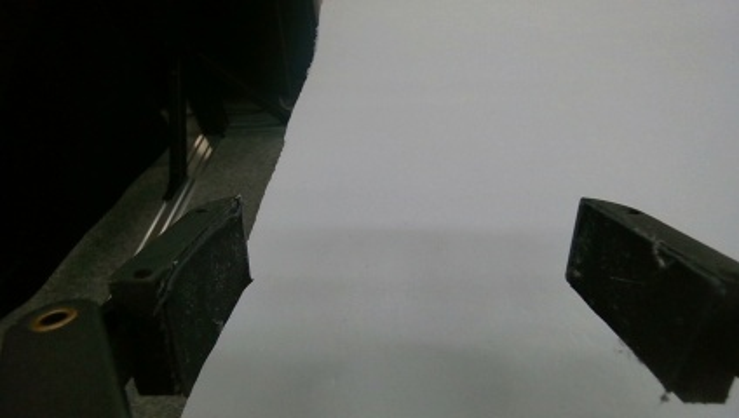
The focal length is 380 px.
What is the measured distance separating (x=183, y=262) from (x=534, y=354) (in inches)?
4.73

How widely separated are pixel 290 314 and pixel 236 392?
3.3 cm

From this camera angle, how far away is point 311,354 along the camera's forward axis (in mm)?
141

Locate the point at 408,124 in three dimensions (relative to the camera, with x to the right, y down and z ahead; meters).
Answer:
(0.024, -0.053, 0.237)

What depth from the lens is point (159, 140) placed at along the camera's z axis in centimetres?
118.0

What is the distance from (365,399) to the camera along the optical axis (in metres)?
0.128

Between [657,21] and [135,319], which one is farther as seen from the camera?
[657,21]

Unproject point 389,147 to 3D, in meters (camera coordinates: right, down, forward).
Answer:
(0.012, -0.036, 0.222)

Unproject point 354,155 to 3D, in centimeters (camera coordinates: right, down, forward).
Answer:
(-0.9, -3.1, 21.9)

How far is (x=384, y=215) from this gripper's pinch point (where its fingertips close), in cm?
7.2

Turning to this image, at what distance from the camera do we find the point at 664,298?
73 millimetres

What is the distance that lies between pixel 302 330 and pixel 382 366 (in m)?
0.034

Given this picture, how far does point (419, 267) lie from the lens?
16.3 cm

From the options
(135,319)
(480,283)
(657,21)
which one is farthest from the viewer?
(657,21)

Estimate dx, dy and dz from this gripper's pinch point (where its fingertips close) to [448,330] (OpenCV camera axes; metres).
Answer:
(0.020, 0.038, 0.029)

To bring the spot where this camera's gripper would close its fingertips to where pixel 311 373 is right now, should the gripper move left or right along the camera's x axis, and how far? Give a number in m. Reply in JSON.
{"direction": "left", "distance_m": 0.031}

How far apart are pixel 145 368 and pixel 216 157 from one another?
5.199 feet

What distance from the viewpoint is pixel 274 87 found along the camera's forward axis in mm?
1508

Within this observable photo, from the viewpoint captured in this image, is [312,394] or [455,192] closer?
[312,394]

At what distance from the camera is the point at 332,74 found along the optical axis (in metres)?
0.283

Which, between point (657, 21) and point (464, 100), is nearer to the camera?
point (464, 100)

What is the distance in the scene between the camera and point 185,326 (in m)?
0.070

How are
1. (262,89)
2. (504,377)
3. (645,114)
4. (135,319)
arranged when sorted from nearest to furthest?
(135,319) → (504,377) → (645,114) → (262,89)

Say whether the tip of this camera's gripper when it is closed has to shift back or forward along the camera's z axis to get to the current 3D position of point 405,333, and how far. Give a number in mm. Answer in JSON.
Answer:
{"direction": "forward", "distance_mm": 30}

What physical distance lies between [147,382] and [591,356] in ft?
0.444

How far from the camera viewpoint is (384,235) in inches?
6.95

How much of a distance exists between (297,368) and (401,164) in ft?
0.390
